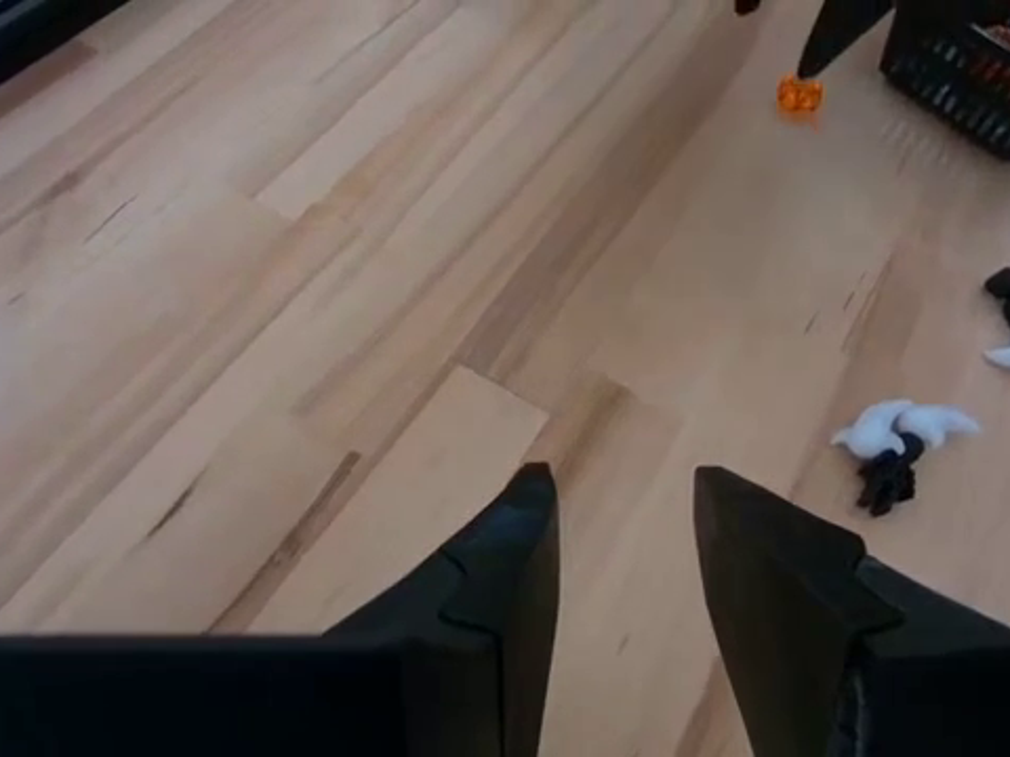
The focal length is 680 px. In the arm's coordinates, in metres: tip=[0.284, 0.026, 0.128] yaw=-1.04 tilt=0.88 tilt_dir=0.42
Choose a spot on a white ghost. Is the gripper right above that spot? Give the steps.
White ghost: pixel (933, 421)
Where the gripper would land: (559, 646)
Gap right in the picture ≈ 0.145 m
Gap up in the picture ≈ 0.082 m
Picture right, in the arm's axes = (cos(yaw), sin(yaw)) = (cos(-1.04), sin(-1.04)) = (0.506, -0.862)
Picture up, in the arm's axes = (-sin(yaw), cos(yaw)) = (0.862, 0.506)
Move = gap right * picture right + gap up * picture up = 0.145 * (0.506, -0.862) + 0.082 * (0.862, 0.506) = (0.144, -0.083) m
New position = tip + move = (0.284, 0.026) + (0.144, -0.083) = (0.428, -0.057) m
Distance to move = sqrt(0.144^2 + (-0.083)^2) = 0.166 m
Lined up (within 0.02 m)? 0.166 >= 0.02, so no
